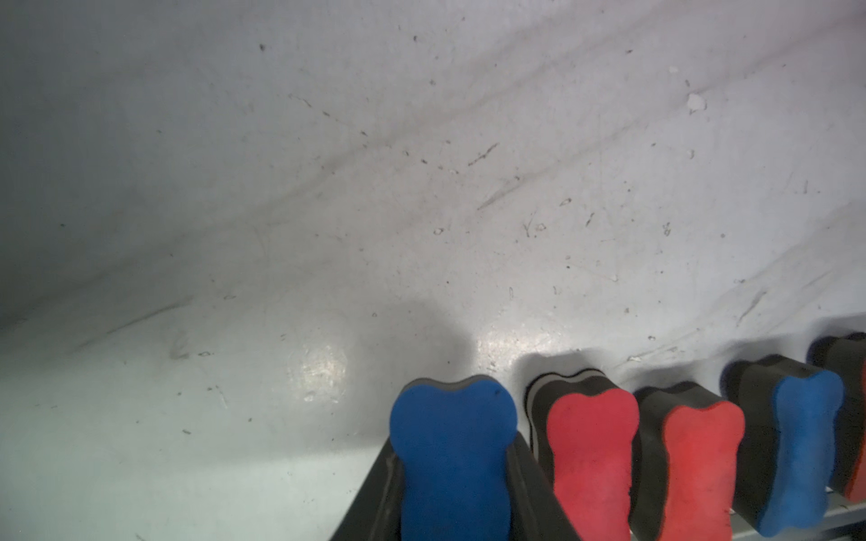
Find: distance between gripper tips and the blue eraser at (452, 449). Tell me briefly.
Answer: Estimated at 1.9 centimetres.
